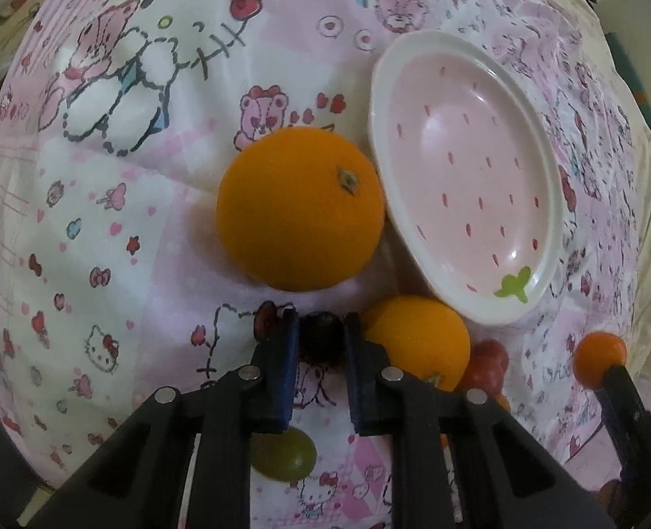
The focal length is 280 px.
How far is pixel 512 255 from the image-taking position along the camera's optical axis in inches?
6.95

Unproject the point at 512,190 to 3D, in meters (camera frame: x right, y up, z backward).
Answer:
(0.151, 0.057, -0.182)

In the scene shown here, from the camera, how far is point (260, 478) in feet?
0.363

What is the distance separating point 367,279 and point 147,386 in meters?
0.113

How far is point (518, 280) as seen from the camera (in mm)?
165

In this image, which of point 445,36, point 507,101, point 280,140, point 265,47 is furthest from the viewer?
point 507,101

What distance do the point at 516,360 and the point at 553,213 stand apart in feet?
0.419

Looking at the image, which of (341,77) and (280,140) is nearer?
(280,140)

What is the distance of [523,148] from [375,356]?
22.0 cm

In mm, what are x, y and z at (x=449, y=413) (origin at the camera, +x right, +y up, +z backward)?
(33, -40, -62)

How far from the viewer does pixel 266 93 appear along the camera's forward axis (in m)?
0.109

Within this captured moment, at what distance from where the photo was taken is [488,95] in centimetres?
16.4

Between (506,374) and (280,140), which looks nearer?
(280,140)

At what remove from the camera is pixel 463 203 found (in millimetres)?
162

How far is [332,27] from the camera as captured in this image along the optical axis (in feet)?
0.375

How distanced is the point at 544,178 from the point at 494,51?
12.8cm

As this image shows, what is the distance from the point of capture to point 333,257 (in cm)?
8.6

